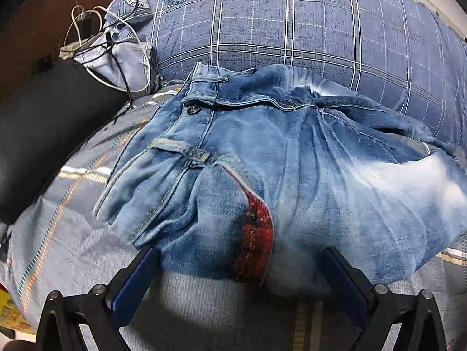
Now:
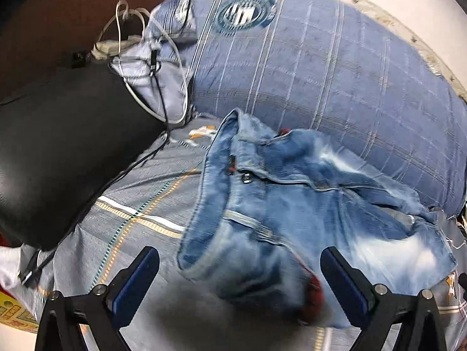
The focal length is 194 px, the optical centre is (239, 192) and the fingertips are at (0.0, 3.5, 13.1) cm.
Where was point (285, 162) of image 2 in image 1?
[246, 91]
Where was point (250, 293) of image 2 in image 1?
[167, 239]
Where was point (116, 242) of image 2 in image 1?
[64, 201]
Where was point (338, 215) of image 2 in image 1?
[319, 133]
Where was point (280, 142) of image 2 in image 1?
[240, 76]
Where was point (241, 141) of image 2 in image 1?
[194, 83]
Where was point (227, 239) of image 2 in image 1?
[140, 168]
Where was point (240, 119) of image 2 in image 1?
[197, 67]
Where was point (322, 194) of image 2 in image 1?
[293, 112]
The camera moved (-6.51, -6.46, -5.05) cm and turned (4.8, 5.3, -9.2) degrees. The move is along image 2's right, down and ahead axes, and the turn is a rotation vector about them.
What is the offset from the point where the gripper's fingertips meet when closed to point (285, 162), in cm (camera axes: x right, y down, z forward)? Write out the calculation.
Same point in image 1: (246, 91)
Lens distortion: too large to triangulate
Estimated depth: about 28.9 cm
Right of the camera: about 7.1 cm
Down from the camera: about -4.6 cm
From the fingertips = (right, down, depth) - fingertips = (7.1, -4.6, 28.9) - (0.0, 3.5, 13.1) = (7.1, -8.1, 15.8) cm
If I closed now, would that point be between the fingertips? no
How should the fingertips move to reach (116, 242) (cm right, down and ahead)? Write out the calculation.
Same point in image 1: (64, 201)
Lens distortion: too large to triangulate
Estimated depth: about 17.4 cm
Right of the camera: about -13.3 cm
Down from the camera: about 5.5 cm
From the fingertips = (right, down, depth) - fingertips = (-13.3, 5.5, 17.4) - (0.0, 3.5, 13.1) = (-13.3, 2.0, 4.3) cm
If I closed now, would that point be between the fingertips? no
